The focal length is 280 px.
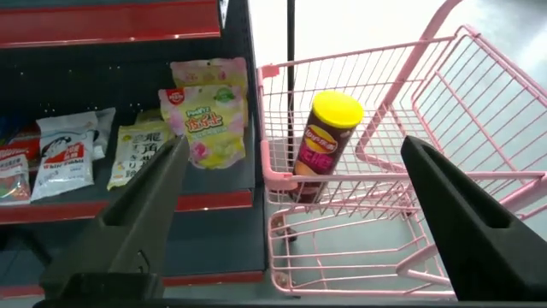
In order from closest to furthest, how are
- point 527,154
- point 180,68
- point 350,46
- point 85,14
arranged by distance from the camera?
point 85,14 < point 180,68 < point 527,154 < point 350,46

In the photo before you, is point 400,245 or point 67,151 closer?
point 67,151

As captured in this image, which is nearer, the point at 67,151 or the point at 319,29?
the point at 67,151

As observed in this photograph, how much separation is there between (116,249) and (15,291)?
122.4cm

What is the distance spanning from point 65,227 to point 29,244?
0.384 feet

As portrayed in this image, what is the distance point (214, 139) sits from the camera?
616 mm

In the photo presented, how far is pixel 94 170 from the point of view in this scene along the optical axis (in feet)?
2.218

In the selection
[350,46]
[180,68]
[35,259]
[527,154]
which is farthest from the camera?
[350,46]

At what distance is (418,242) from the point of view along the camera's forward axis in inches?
42.01

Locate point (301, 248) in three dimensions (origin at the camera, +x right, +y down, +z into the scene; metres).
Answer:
(0.109, 0.354, 1.059)

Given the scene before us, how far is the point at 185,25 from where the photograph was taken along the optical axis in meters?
0.319

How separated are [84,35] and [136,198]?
1.098 feet

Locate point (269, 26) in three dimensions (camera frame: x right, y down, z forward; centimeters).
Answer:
(-2.0, -95.3, 207.7)

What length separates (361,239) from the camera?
1076mm

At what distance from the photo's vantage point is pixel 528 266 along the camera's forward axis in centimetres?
6.4

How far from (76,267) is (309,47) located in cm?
225.8

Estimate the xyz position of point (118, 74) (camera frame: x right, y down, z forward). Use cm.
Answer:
(-39.3, -20.3, 71.3)

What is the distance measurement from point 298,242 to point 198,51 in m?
0.759

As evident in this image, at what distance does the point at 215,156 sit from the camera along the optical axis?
64.4cm

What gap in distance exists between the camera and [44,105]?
30.30 inches

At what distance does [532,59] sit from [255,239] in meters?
2.399

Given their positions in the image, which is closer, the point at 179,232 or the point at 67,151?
the point at 67,151

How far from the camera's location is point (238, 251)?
0.942 meters
